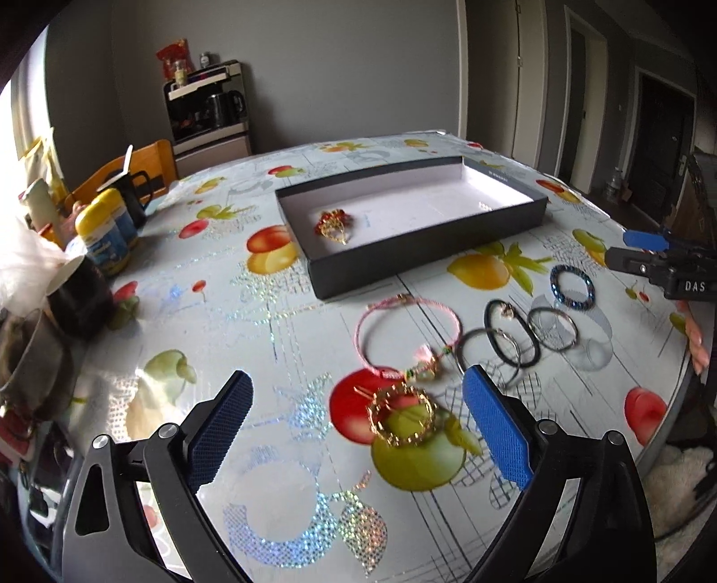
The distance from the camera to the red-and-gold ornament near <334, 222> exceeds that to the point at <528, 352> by 11.7 cm.
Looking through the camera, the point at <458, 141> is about 62.2 cm away.
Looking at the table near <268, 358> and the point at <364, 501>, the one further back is the table near <268, 358>.
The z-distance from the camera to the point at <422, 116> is 138.9 cm.
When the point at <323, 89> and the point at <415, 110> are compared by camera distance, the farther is the point at <415, 110>.
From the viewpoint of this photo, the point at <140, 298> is 24.4 cm away.
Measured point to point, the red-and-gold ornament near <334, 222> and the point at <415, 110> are 152.7 cm apart.
